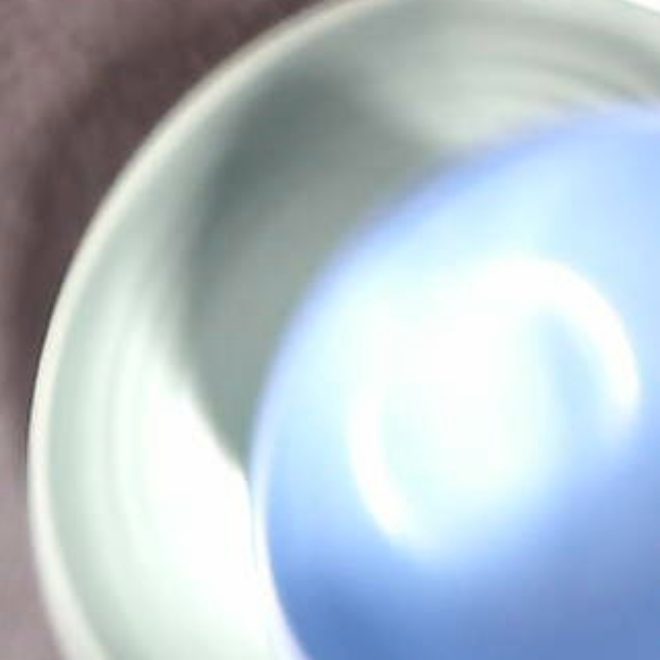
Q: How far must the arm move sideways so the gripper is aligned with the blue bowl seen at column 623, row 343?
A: Right by 6.6 cm
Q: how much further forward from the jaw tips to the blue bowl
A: 10.2 cm
